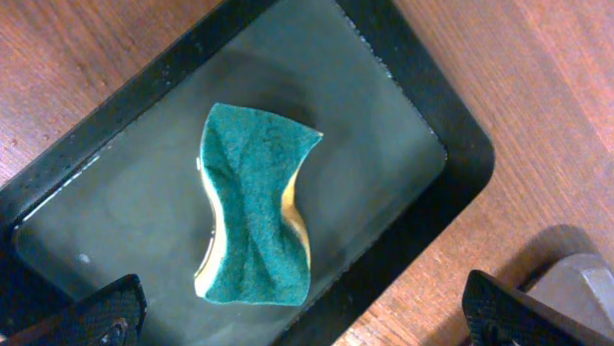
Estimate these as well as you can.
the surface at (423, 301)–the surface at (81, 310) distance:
25.2 centimeters
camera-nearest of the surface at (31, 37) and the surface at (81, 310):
the surface at (81, 310)
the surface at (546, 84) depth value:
27.5 centimeters
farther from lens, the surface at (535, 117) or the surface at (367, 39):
the surface at (535, 117)
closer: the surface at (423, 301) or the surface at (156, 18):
the surface at (156, 18)
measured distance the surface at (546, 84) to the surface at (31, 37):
37.5 centimeters
